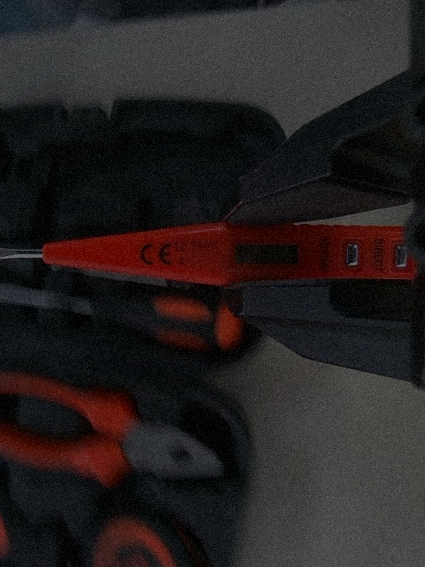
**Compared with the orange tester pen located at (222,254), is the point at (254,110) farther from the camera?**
yep

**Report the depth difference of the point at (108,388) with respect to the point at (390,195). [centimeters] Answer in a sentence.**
How much farther the point at (108,388) is than the point at (390,195) from the camera: 12.0 cm.

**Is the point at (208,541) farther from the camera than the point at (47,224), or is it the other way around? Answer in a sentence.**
Of the point at (208,541) and the point at (47,224), the one sitting further away is the point at (47,224).

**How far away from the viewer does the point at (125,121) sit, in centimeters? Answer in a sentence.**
The estimated depth of the point at (125,121) from the camera is 20.5 cm.

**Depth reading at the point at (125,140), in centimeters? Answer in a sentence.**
As far as I can tell, the point at (125,140) is 21.7 cm from the camera.

